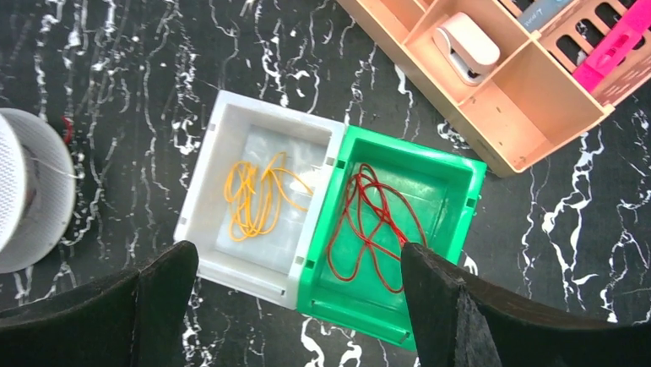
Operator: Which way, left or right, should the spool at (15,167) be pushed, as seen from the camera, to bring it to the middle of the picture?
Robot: Right
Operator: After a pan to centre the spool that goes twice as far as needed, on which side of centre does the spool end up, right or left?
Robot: Right
